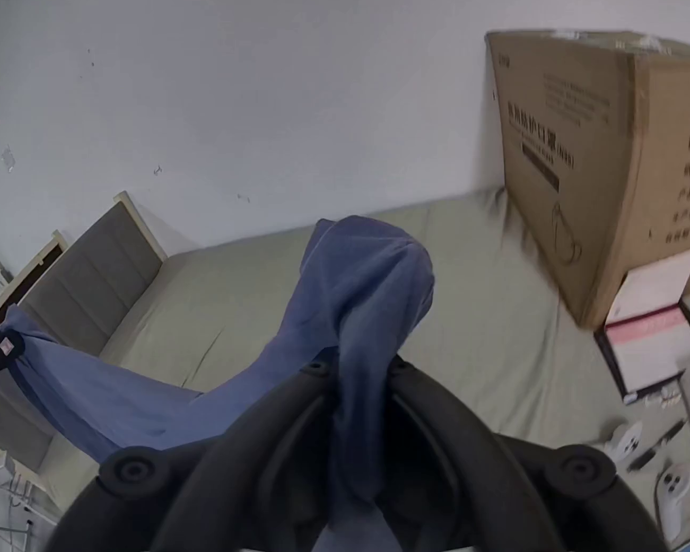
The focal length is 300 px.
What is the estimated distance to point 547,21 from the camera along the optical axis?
1.651 feet

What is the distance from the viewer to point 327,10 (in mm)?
600

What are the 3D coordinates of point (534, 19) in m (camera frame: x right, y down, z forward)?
(0.541, -0.695, 0.512)

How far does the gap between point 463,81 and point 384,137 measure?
30.1 centimetres

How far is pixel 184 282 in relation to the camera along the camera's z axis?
107.7 cm

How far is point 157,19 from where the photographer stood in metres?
0.605

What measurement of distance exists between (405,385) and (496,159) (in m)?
0.984

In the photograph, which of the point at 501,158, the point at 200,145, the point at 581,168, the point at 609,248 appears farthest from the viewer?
the point at 200,145

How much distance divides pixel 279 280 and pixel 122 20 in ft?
3.608

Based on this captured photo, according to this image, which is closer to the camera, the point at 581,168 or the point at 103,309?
the point at 581,168

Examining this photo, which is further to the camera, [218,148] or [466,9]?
[218,148]

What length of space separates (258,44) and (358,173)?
1.729 feet

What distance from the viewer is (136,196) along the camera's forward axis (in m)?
1.117

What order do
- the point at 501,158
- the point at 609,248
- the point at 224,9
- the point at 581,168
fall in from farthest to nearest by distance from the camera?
the point at 501,158 → the point at 224,9 → the point at 581,168 → the point at 609,248

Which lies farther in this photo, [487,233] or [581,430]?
[487,233]

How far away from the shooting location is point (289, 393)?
8.6 cm

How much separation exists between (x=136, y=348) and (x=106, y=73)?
1028 millimetres

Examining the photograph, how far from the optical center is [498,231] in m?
0.753

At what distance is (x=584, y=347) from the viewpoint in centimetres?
45.0

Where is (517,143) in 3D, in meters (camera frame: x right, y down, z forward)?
(0.468, -0.342, 0.667)

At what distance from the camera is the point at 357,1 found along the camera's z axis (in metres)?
0.575

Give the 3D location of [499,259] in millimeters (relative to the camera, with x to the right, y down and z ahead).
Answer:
(384, -32, 684)

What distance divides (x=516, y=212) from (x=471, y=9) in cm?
60.6
